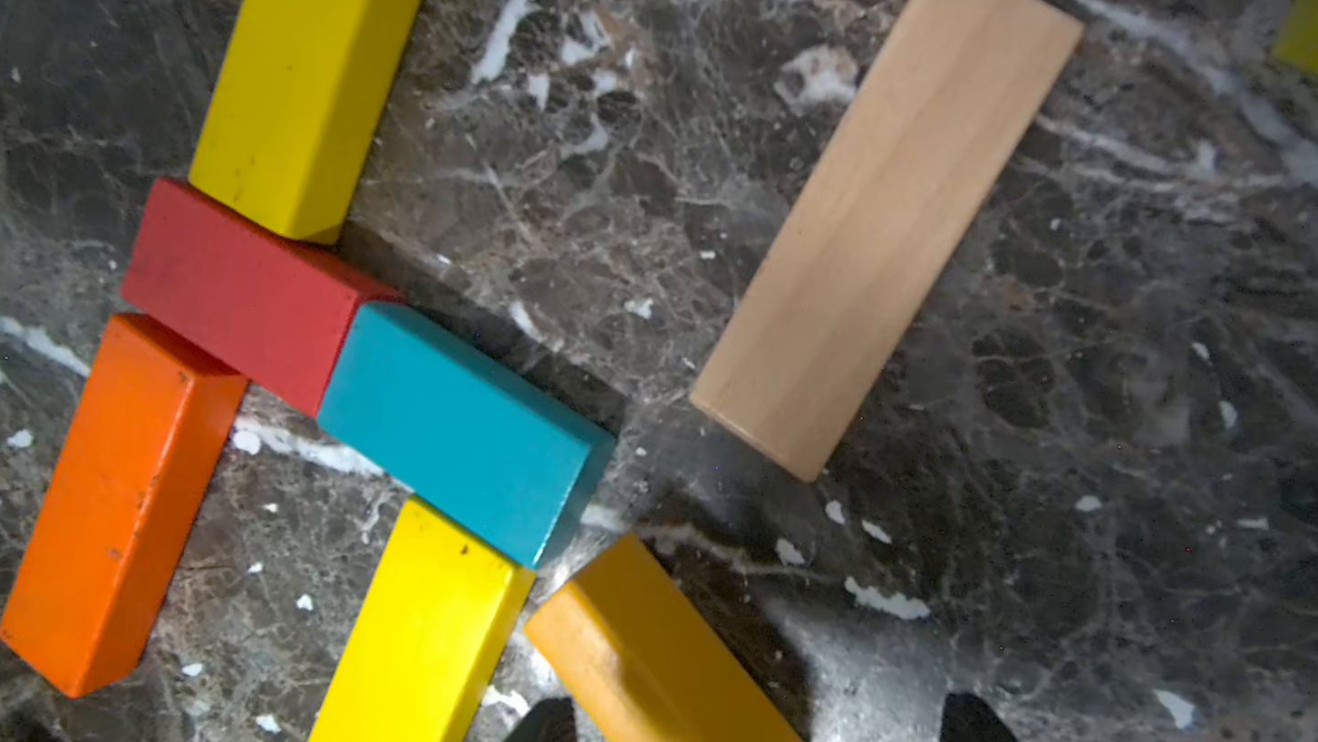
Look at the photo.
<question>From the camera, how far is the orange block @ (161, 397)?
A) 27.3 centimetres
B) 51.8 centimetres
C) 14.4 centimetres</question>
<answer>C</answer>
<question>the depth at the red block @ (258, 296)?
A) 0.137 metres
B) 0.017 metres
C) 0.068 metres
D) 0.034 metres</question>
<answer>A</answer>
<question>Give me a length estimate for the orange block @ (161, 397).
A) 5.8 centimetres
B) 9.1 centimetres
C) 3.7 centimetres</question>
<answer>B</answer>
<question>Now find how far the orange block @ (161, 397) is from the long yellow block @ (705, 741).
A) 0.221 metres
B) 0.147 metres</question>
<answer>B</answer>
